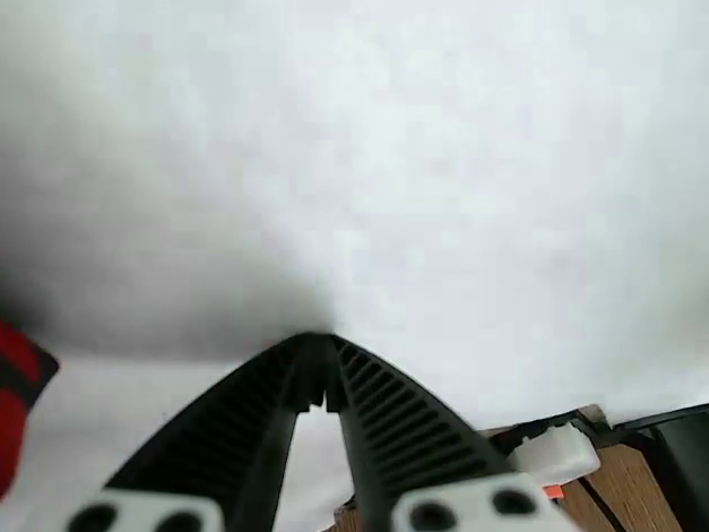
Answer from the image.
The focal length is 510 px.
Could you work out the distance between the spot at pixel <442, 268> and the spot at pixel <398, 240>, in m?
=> 0.019 meters
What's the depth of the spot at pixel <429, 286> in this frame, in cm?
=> 14.5 centimeters
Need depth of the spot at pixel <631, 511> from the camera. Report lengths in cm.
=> 29.9 centimeters
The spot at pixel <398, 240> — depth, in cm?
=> 12.7 centimeters
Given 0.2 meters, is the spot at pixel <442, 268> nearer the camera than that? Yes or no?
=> yes
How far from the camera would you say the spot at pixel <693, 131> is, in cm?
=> 12.1 centimeters
